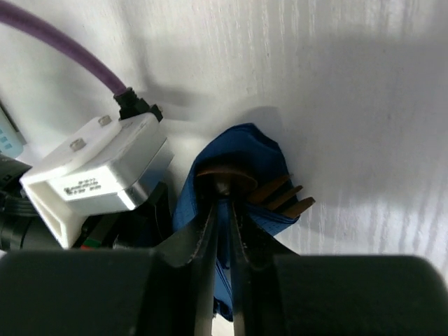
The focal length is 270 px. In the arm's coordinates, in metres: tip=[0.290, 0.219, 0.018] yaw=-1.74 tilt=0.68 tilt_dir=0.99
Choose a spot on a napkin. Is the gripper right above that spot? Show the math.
Napkin: pixel (245, 143)
Where the gripper would land: (232, 193)
Error right in the picture ≈ 0.012 m
Error up in the picture ≈ 0.040 m
Picture right, in the arm's axes = (cos(yaw), sin(yaw)) = (cos(-1.74), sin(-1.74)) = (-0.168, -0.986)
Picture up, in the arm's axes = (-sin(yaw), cos(yaw)) = (0.986, -0.168)
Move = error right × picture right + error up × picture up = 0.012 × (-0.168, -0.986) + 0.040 × (0.986, -0.168) = (0.037, -0.019) m
New position = tip + move = (0.290, 0.219) + (0.037, -0.019) = (0.327, 0.200) m
Length of the move = √(0.037² + (-0.019)²) = 0.042 m
Lined up (within 0.02 m)? 0.042 ≥ 0.02, so no
